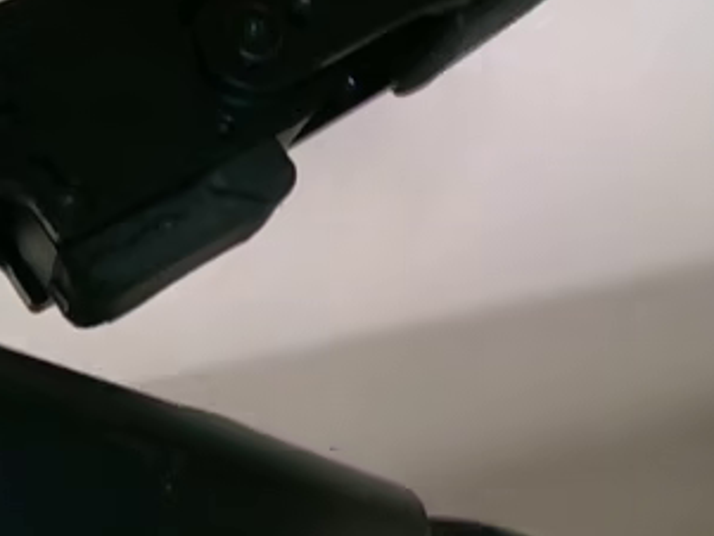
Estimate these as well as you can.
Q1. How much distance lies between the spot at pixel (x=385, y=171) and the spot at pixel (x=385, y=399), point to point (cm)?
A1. About 49.3 centimeters

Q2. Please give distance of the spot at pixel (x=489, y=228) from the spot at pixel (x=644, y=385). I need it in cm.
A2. About 53.4 centimeters

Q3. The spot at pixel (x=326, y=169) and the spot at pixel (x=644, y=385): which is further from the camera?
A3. The spot at pixel (x=644, y=385)

